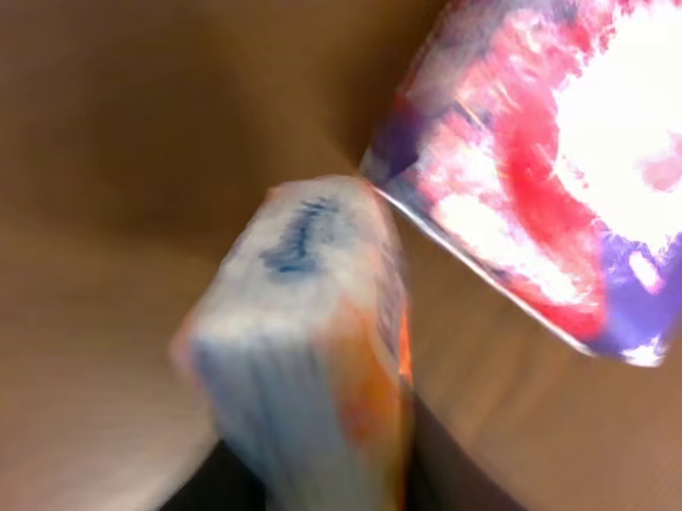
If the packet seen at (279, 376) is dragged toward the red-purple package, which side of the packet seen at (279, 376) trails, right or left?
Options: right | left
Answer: left
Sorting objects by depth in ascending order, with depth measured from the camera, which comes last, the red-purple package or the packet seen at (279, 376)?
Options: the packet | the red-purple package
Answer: the red-purple package
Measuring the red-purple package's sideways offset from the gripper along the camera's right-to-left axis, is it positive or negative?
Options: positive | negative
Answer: negative
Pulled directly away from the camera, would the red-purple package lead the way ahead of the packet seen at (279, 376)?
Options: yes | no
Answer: yes
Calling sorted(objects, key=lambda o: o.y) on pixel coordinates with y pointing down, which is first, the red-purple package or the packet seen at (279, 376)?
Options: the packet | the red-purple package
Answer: the red-purple package
